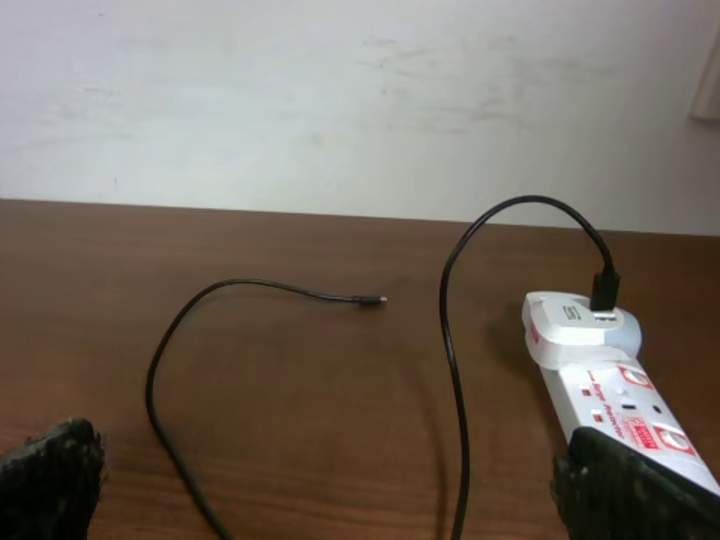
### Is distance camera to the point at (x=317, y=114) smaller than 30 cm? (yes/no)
No.

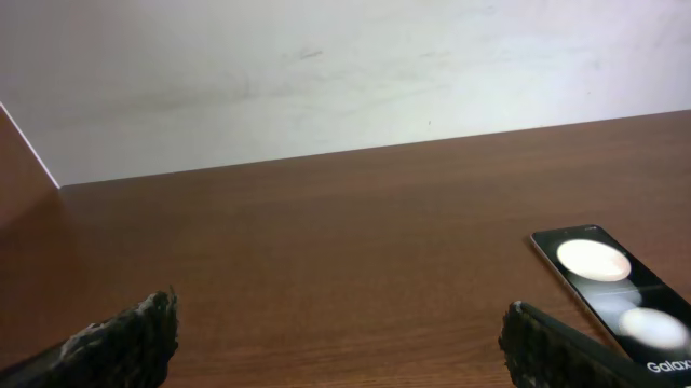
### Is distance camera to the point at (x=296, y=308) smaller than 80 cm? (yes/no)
Yes.

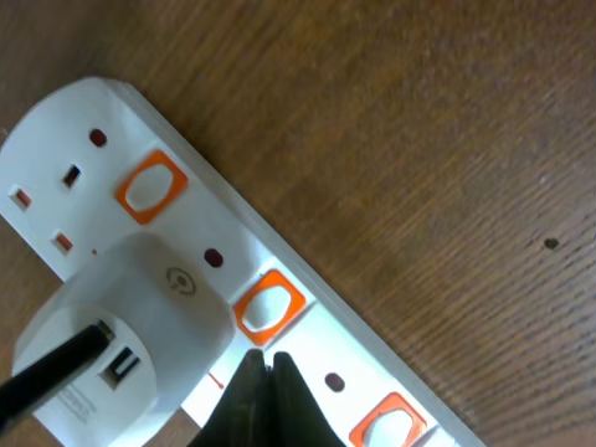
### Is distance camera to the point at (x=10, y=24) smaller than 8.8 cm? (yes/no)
No.

